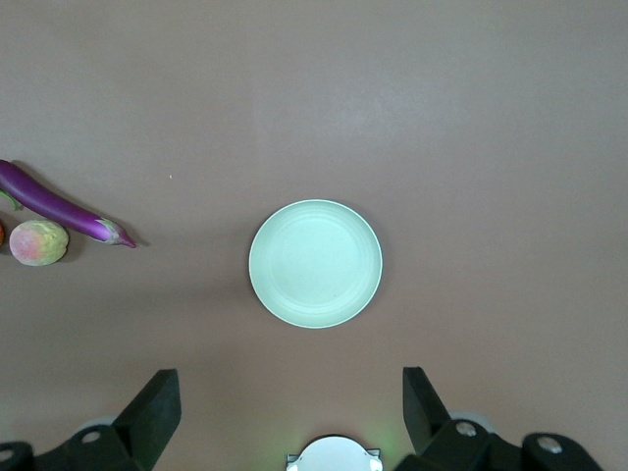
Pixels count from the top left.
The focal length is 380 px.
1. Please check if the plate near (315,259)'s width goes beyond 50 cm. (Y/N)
N
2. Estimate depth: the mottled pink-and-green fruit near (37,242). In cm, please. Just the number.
58.4
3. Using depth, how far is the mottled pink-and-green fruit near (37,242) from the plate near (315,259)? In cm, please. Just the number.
43.8
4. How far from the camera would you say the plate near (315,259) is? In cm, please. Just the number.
65.4
